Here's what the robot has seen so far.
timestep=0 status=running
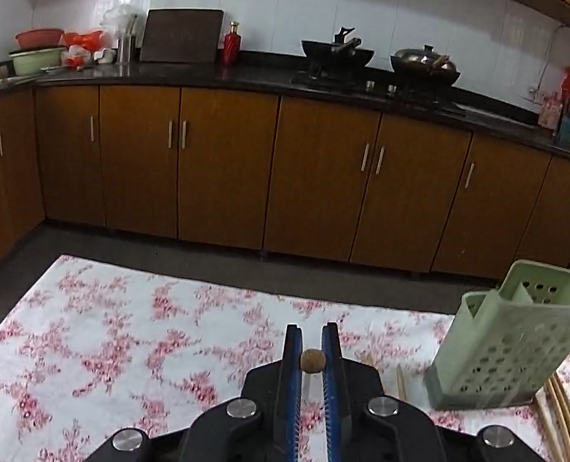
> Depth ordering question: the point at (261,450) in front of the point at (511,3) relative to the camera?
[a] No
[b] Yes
[b] Yes
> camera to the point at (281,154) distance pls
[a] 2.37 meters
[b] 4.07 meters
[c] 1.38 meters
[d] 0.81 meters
[c] 1.38 meters
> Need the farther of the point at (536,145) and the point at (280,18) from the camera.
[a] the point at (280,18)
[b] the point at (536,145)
[a] the point at (280,18)
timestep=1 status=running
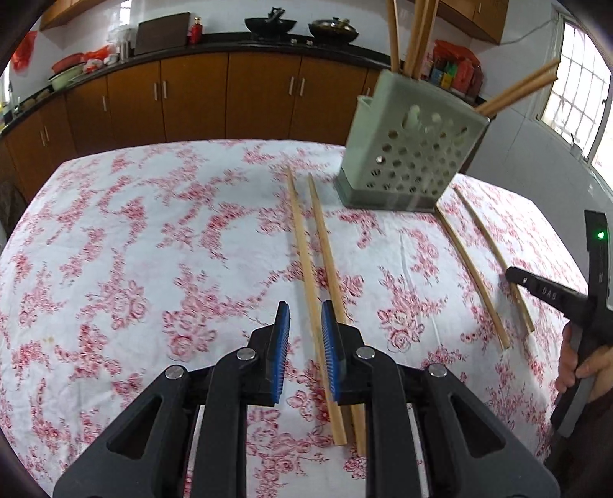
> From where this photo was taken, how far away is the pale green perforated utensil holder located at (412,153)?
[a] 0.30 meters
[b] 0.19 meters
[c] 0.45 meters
[b] 0.19 meters
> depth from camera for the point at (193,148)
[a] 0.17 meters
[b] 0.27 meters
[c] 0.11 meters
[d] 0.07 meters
[b] 0.27 meters
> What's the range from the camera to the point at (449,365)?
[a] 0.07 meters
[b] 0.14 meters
[b] 0.14 meters
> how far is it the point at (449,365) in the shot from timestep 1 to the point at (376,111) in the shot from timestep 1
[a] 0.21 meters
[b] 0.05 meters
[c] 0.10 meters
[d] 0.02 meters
[a] 0.21 meters
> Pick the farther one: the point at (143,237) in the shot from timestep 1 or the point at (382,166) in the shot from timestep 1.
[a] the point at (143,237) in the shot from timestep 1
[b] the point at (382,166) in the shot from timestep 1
[b] the point at (382,166) in the shot from timestep 1
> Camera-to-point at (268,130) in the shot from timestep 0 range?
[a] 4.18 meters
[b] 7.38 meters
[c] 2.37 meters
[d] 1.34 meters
[d] 1.34 meters
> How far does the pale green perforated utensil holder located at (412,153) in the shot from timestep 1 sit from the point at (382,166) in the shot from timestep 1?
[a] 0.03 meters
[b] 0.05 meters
[a] 0.03 meters
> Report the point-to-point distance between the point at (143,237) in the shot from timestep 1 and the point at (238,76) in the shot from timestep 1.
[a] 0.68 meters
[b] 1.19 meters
[b] 1.19 meters
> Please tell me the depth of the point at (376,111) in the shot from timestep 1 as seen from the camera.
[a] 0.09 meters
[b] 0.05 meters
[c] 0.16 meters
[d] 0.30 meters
[c] 0.16 meters
